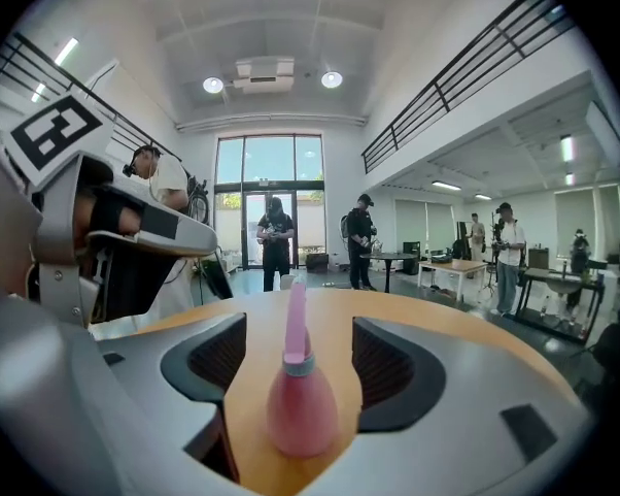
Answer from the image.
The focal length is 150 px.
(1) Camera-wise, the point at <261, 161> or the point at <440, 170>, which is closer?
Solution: The point at <440, 170>
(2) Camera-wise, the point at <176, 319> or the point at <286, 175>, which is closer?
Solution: The point at <176, 319>
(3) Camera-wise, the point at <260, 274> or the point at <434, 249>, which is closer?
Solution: The point at <260, 274>
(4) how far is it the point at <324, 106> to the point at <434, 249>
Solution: Approximately 5.75m
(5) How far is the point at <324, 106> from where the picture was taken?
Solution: Approximately 3.52m
